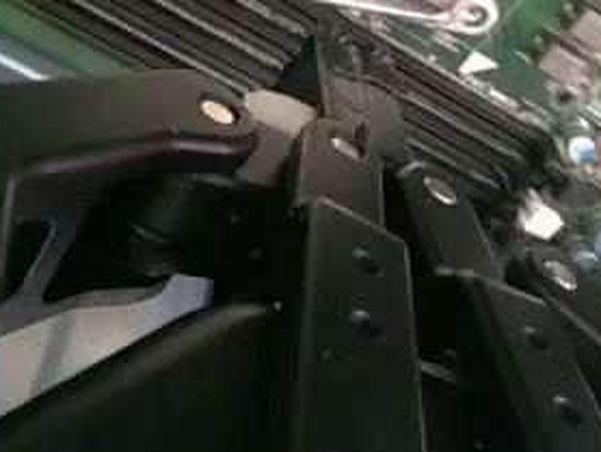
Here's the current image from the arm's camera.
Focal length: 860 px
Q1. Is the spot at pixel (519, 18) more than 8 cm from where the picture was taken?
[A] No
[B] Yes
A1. [B] Yes

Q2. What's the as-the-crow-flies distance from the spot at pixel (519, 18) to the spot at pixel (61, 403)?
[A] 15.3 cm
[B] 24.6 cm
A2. [A] 15.3 cm

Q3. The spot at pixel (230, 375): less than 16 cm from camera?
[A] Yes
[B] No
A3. [A] Yes

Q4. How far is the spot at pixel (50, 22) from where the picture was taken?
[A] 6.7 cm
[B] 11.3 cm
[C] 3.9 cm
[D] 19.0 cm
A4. [D] 19.0 cm

